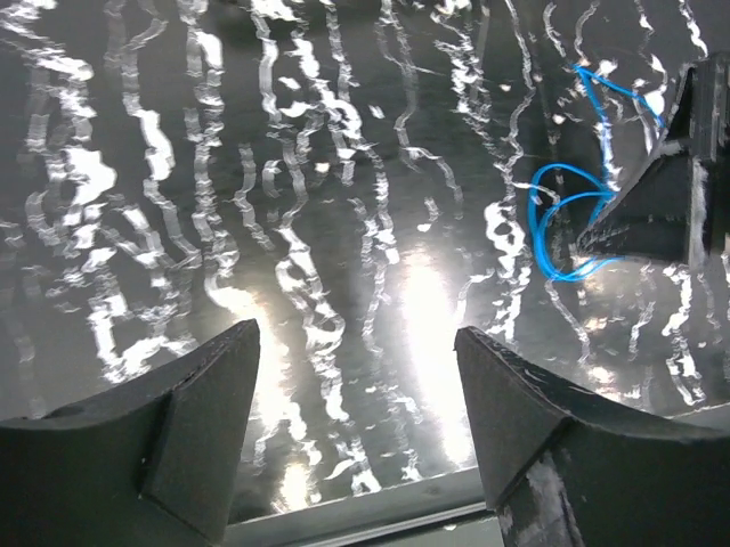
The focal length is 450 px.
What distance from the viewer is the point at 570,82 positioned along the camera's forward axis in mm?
346

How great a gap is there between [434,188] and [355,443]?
0.209 m

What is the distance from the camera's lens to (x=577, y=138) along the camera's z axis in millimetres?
348

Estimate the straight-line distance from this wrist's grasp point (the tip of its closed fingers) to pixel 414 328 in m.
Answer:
0.204

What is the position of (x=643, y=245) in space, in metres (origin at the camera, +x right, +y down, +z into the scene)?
(0.158, -0.018, 0.251)

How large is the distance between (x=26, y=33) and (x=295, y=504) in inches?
16.17

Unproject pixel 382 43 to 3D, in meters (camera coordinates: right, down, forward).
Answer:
(0.012, -0.179, 0.339)

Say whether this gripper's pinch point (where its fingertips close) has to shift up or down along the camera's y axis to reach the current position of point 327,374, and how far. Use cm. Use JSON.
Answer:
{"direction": "down", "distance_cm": 5.6}

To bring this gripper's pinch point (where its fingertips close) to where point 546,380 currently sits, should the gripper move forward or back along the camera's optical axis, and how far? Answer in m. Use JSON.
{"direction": "back", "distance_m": 0.052}

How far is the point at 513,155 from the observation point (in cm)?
34.7

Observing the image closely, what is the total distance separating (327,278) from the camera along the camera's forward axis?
1.127 ft

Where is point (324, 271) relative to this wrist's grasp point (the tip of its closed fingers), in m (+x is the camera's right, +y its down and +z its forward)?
(-0.030, -0.024, 0.194)

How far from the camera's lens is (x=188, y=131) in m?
0.334

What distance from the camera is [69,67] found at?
12.94 inches

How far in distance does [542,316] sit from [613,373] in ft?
0.250

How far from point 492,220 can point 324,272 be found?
0.137 m

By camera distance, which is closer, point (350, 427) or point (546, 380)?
point (546, 380)

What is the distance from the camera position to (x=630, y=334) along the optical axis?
356mm

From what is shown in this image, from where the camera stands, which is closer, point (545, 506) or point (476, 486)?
point (545, 506)

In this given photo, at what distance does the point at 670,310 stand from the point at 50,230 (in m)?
0.490

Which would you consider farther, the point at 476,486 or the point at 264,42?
the point at 476,486

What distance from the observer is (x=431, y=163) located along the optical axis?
0.344 meters

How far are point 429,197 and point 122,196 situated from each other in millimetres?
234

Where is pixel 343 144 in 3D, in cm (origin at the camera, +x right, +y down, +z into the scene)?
(-1.7, -10.2, 34.0)

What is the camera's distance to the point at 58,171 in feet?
1.086
